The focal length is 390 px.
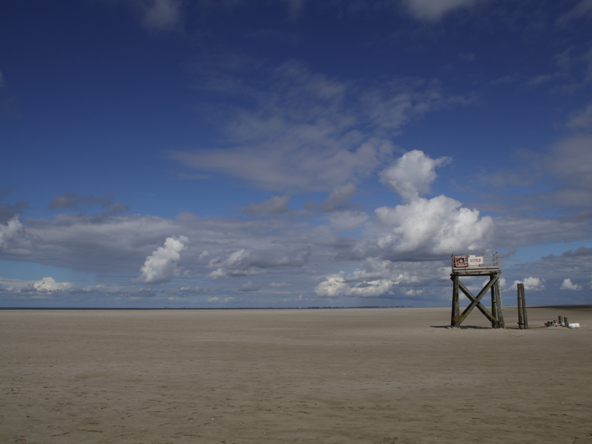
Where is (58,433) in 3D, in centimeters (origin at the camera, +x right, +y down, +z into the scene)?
(-408, 364, 691)

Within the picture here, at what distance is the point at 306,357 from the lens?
1568cm

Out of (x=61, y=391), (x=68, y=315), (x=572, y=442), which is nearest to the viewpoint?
(x=572, y=442)

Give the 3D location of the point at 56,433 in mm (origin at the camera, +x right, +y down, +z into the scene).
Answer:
(-4108, 3646, 6915)

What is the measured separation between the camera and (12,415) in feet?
26.0

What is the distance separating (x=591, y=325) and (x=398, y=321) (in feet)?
59.4

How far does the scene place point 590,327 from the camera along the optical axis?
28145mm

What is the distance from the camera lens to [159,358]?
1531 cm

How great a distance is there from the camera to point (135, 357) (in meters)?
15.6

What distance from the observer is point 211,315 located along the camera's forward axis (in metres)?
72.4

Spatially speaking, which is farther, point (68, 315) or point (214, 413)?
point (68, 315)

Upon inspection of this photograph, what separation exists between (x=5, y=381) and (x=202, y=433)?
771 cm

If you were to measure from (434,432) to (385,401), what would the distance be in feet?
7.05

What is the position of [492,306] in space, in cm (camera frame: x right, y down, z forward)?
(1427, 615, 2813)

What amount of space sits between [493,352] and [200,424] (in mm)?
13275

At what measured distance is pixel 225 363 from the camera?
1411 cm

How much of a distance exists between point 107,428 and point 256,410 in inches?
108

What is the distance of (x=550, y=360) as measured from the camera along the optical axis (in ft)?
45.0

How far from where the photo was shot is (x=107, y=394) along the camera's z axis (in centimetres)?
966

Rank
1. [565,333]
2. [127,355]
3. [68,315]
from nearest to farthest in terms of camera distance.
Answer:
1. [127,355]
2. [565,333]
3. [68,315]

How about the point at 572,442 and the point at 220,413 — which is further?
the point at 220,413

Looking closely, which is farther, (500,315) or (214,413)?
(500,315)

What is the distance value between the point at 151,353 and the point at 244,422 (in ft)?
35.4
